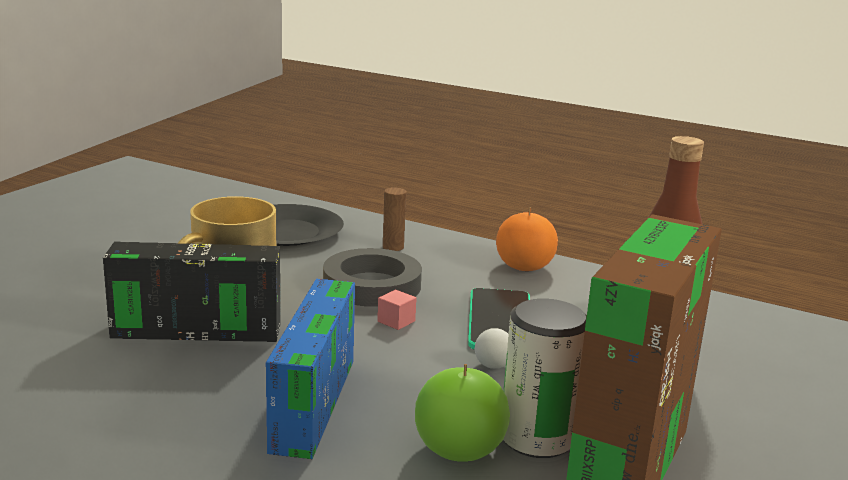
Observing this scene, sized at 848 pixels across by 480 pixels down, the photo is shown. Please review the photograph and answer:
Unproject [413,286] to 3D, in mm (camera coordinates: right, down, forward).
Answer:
(-12, 53, 1065)

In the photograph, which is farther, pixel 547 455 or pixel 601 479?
pixel 547 455

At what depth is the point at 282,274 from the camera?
1.116 m

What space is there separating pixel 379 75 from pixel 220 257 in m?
5.382

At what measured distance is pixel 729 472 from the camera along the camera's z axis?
78.0 centimetres

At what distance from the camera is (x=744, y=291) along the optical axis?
10.309ft

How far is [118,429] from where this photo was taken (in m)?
0.796

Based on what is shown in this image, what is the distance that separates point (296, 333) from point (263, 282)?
0.514ft

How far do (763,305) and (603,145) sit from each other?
3788 mm

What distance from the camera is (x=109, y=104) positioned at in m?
4.423

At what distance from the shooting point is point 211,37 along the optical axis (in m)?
5.183

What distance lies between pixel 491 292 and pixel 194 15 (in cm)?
431.4

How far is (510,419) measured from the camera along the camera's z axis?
78.5cm

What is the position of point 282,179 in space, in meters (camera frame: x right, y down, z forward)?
(-0.614, -0.263, 4.031)

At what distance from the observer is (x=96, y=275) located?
108.8 cm

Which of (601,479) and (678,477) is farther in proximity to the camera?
(678,477)

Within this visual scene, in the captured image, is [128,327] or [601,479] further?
[128,327]

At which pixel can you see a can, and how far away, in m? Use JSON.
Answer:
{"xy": [543, 375], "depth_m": 0.753}
